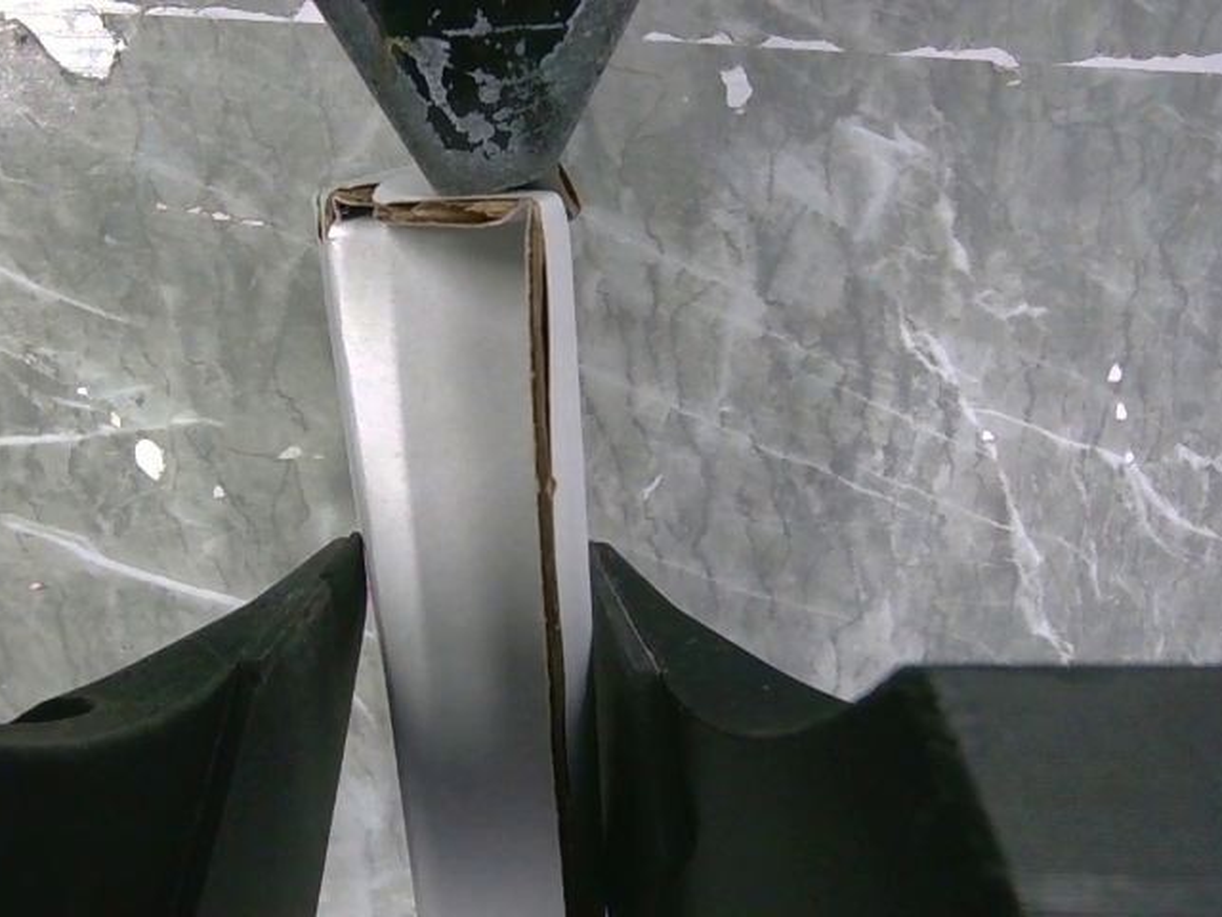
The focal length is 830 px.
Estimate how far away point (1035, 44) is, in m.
0.17
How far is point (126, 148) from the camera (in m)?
0.15
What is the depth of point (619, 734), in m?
0.10
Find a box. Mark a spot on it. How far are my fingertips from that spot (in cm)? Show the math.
Where the fingertips would meet: at (469, 559), depth ≈ 14.9 cm
Box: at (451, 537), depth ≈ 11.7 cm
Ahead = object depth − fingertip depth = 11.7 − 14.9 = -3.2 cm
Right of the fingertips ≈ -0.1 cm
Down from the fingertips ≈ -0.7 cm
Distance = √(ahead² + right² + down²) = √((-3.2)² + (-0.1)² + (-0.7)²) = 3.3 cm
